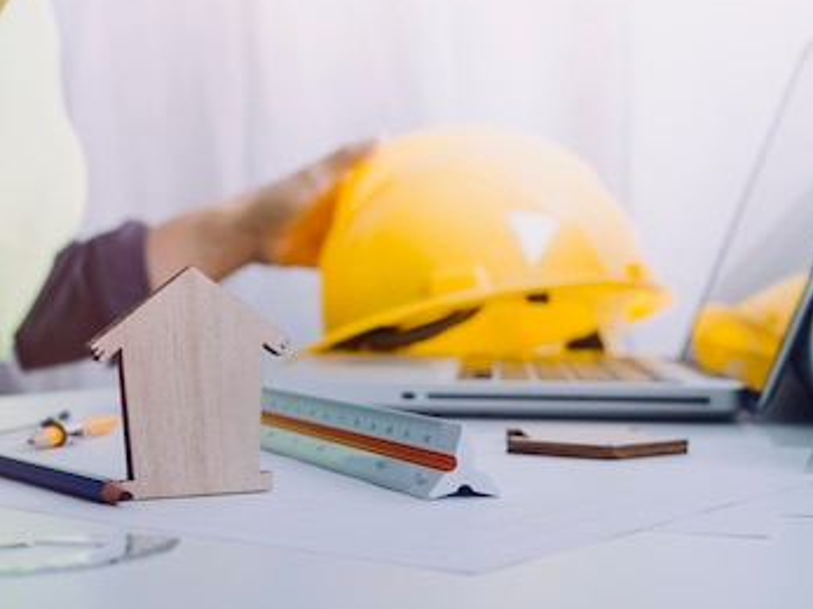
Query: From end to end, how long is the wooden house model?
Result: approximately 11.1 cm
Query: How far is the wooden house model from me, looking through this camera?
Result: approximately 113.3 cm
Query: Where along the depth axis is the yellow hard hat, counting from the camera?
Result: approximately 174.3 cm
